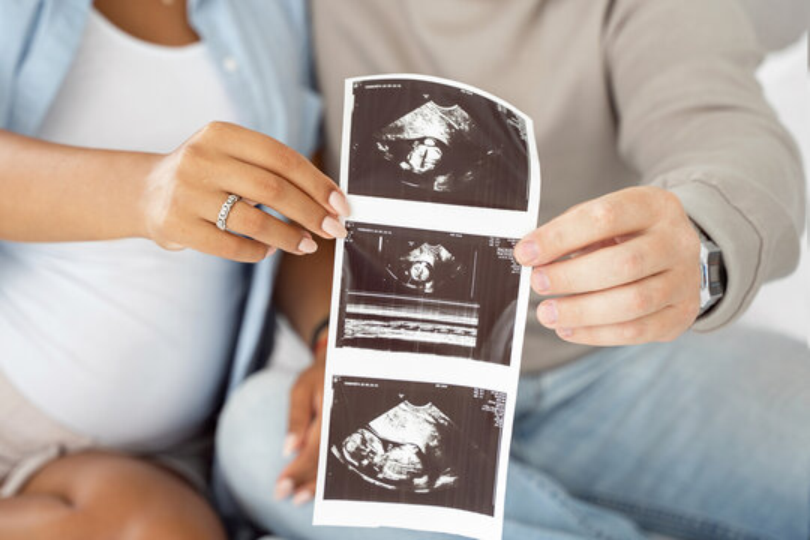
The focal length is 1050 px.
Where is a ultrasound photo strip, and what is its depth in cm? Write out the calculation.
Location: (437, 146)
Edge pixels: (351, 125), (528, 167)
Span in the image = sqrt((528 - 351)^2 + (167 - 125)^2) = 182 px
Actual span: about 10.3 cm
Distance from the camera = focal length * actual span / span in the image = 1050 * 10.3 / 182 = 59.4 cm
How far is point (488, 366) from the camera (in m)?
0.605
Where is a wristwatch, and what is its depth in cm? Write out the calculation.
Location: (710, 272)
Edge pixels: (698, 227), (708, 309)
Span in the image = sqrt((708 - 698)^2 + (309 - 227)^2) = 83 px
Actual span: about 4.9 cm
Distance from the camera = focal length * actual span / span in the image = 1050 * 4.9 / 83 = 62.0 cm
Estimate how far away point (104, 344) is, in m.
0.762
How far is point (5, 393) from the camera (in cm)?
74.4
